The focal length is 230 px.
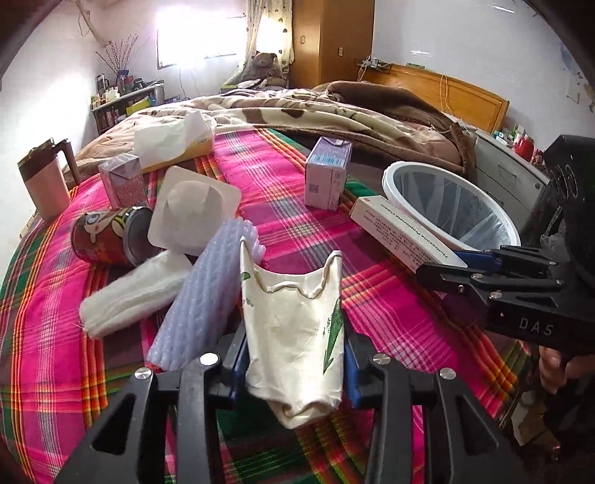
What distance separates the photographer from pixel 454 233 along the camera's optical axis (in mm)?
379

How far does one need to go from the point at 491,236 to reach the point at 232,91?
171.8cm

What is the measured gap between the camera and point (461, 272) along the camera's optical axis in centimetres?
11.7

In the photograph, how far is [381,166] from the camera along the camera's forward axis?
22.67 inches

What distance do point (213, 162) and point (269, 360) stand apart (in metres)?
0.30

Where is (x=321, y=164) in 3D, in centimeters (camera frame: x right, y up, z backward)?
(2.4, 8.2, -19.3)

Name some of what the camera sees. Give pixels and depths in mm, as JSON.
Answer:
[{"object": "crumpled carton", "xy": [296, 328], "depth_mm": 98}]

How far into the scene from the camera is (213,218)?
16.5 centimetres

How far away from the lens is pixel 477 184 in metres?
0.73

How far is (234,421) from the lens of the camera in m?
0.10

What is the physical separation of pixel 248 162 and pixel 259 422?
0.999ft

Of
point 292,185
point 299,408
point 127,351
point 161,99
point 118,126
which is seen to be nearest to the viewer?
point 299,408

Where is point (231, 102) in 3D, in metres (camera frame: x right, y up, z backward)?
(-0.291, 0.719, -0.867)

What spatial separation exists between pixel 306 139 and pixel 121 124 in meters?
1.03

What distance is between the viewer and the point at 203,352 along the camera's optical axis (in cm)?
10.5

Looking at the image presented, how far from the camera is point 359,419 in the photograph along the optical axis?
9.7 cm

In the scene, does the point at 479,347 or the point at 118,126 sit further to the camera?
the point at 118,126

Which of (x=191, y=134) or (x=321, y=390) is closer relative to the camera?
(x=321, y=390)
